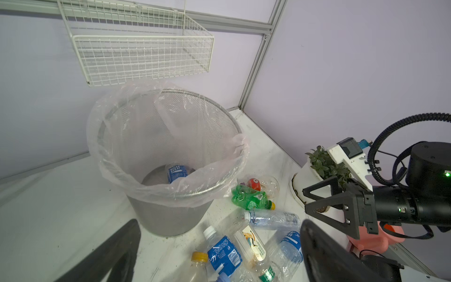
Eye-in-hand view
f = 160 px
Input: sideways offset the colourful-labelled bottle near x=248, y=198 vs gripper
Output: I'd say 9.0 centimeters right.
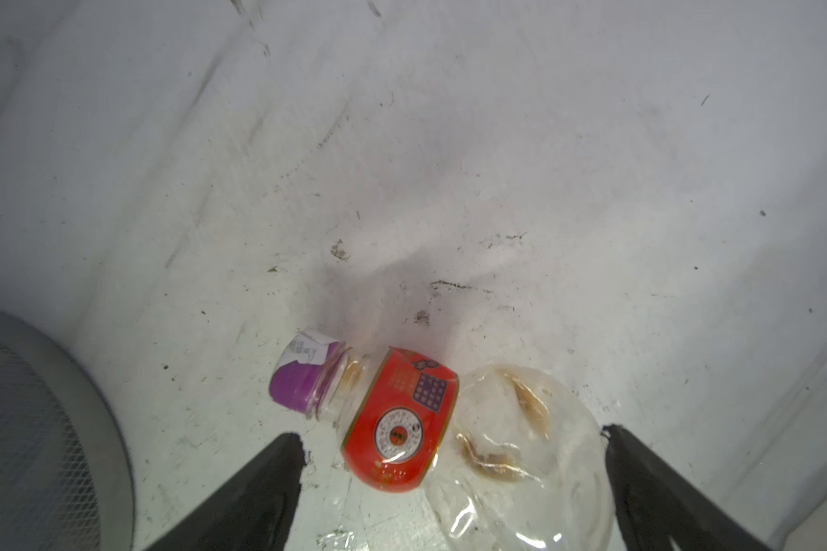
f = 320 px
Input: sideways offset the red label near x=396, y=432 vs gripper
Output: I'd say 2.0 centimeters left.
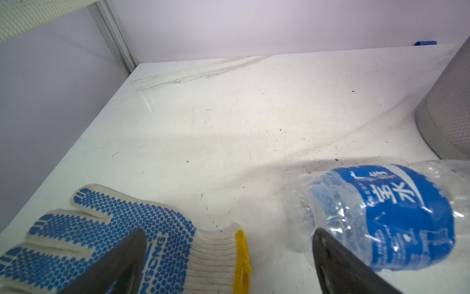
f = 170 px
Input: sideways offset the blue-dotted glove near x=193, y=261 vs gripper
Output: I'd say 2.9 centimeters left.
